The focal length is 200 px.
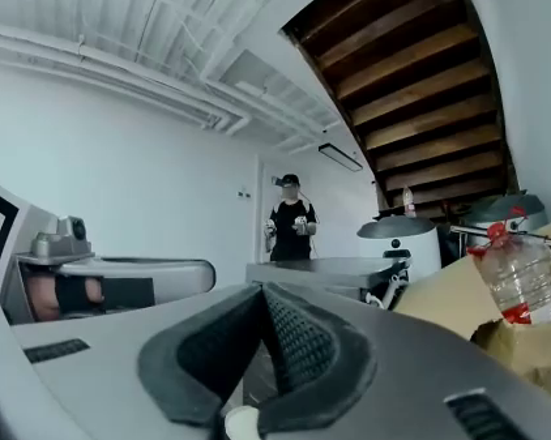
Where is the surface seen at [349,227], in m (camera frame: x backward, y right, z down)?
(-3.868, 1.480, 0.183)

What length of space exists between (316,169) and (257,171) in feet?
4.269

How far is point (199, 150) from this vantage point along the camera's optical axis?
78.04 inches

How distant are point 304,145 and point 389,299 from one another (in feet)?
8.428

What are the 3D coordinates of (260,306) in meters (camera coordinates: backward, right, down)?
(-0.107, -0.008, 0.048)

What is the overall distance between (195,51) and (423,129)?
210.9 centimetres

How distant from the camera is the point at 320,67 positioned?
123.1 cm

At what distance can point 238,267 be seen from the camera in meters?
2.270

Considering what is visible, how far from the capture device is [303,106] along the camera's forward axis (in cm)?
219.6

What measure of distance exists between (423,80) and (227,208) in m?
2.233

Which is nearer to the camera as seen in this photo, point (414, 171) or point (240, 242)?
point (414, 171)

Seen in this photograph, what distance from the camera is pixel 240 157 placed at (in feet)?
7.708

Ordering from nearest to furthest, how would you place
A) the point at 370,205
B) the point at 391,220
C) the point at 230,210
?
the point at 391,220
the point at 230,210
the point at 370,205

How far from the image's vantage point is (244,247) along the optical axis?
7.671 ft

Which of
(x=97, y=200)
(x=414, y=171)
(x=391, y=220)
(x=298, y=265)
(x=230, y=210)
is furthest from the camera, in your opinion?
(x=230, y=210)

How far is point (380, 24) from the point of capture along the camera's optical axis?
2.735ft

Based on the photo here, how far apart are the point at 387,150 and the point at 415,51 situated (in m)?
0.961

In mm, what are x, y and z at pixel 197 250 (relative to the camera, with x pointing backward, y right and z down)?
(-1967, -798, 327)

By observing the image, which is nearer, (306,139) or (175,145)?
(175,145)

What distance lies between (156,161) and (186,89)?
0.758 metres

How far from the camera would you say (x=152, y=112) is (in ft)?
5.273

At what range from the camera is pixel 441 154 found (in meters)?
1.372

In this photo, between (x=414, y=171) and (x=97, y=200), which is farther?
(x=414, y=171)
